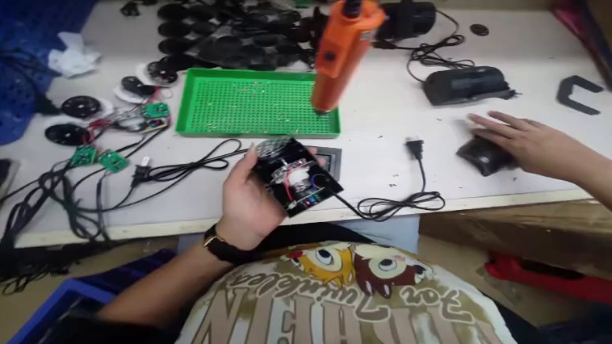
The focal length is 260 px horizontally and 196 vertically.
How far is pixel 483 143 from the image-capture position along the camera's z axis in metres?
0.423

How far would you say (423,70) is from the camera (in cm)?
46.0

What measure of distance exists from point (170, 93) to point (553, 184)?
67.6 cm

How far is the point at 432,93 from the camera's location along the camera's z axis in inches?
17.07

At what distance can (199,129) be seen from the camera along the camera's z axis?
408mm

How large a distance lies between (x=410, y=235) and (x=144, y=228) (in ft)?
1.423

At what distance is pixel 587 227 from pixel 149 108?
78.8cm

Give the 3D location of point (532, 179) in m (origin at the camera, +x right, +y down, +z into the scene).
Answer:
(0.385, 0.017, 0.436)

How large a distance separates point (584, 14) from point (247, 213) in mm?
863

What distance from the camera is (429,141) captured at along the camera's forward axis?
44.0cm

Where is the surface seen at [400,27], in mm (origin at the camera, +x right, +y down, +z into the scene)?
(163, -327, 389)

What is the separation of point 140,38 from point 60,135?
0.262m

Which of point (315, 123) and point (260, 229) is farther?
point (315, 123)

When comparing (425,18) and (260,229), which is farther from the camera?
(425,18)

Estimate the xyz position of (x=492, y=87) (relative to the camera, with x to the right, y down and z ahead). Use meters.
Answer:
(0.315, -0.185, 0.399)

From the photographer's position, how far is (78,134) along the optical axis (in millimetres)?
373

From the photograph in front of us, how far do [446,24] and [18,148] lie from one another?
31.75 inches

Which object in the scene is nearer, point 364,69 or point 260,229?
point 260,229

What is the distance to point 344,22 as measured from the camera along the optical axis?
136mm

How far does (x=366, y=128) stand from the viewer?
434 mm

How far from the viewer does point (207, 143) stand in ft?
1.586
